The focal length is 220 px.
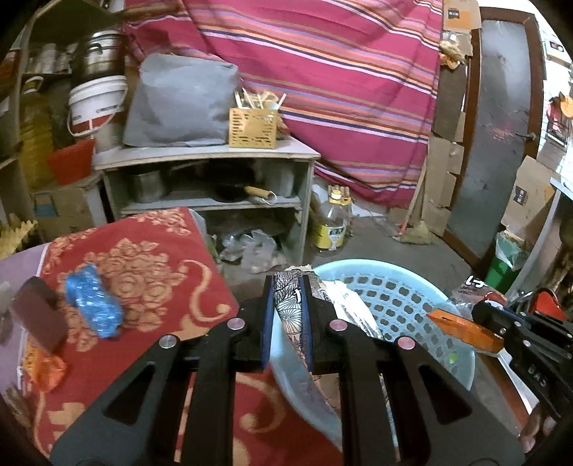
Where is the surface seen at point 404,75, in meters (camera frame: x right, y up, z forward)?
(0.669, 0.867, 0.903)

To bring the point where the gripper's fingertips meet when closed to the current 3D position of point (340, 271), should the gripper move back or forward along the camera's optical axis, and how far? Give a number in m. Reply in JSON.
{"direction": "forward", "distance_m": 0.162}

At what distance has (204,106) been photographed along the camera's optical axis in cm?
60.8

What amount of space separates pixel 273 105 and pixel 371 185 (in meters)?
0.836

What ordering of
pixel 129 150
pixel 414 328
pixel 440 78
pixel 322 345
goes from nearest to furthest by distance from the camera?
pixel 322 345 < pixel 414 328 < pixel 129 150 < pixel 440 78

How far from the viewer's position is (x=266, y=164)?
2.717 ft

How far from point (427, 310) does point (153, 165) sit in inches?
36.17

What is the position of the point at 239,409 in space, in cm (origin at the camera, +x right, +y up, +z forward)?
(-4.0, -15.2, 13.6)

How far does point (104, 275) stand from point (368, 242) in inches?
51.12

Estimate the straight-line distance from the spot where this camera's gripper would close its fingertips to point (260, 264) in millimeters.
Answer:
842

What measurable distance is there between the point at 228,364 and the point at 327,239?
1039 mm

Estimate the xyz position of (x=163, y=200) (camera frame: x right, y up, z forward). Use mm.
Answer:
(-470, 105, 750)

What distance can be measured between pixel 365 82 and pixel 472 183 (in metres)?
0.989

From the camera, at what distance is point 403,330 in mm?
295

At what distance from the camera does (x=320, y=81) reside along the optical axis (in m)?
0.866

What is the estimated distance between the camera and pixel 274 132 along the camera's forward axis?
2.134ft

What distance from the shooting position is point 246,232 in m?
0.936

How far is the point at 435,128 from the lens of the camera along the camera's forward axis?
1192 millimetres

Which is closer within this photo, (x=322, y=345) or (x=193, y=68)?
(x=322, y=345)

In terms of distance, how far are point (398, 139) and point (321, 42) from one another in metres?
0.713

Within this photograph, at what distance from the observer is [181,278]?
26.0 centimetres

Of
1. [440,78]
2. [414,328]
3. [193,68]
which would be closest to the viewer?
[414,328]

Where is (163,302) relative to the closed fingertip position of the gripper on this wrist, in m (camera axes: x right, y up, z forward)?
(-0.147, -0.053, 0.095)

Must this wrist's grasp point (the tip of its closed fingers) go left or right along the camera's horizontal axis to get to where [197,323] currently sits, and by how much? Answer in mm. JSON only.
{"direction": "left", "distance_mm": 94}

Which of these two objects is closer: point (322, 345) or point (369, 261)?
point (322, 345)

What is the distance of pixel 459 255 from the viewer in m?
1.226

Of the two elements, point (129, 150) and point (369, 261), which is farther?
point (129, 150)
